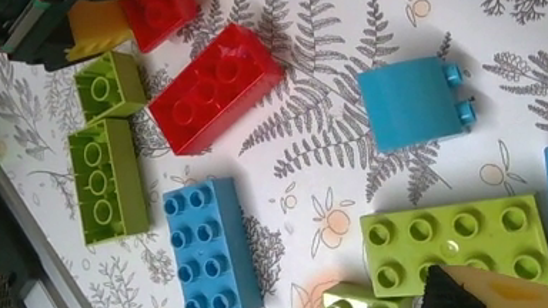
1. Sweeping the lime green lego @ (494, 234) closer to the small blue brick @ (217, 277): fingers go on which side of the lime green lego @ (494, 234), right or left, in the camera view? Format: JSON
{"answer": "right"}
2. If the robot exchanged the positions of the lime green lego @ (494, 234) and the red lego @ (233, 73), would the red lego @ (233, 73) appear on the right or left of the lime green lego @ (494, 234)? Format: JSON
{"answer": "right"}
